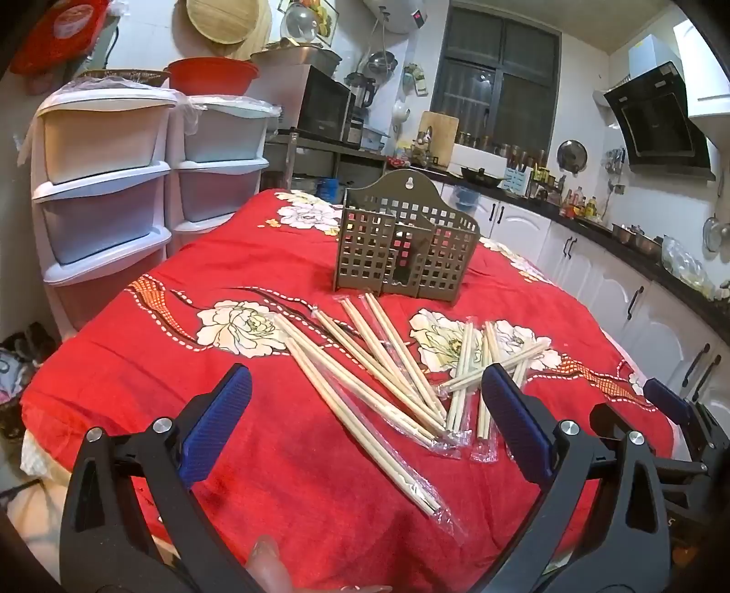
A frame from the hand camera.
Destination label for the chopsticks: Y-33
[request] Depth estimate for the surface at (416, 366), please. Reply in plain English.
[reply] I'd estimate 243mm.
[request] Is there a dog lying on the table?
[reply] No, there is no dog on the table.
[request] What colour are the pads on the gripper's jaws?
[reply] Dark blue
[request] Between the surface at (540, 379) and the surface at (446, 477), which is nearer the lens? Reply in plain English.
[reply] I'd say the surface at (446, 477).
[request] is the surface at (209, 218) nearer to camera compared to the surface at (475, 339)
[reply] No.
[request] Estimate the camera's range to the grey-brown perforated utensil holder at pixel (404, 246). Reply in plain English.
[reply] 342mm, roughly.
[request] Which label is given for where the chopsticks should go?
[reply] Y-33
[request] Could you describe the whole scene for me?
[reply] A gripper is held over a table covered with a red floral cloth, where wrapped chopsticks lie in front of a perforated plastic holder. Behind the table is a kitchen with white cabinets, a dark countertop, a range hood and a window. Stacked plastic storage bins stand on the left.
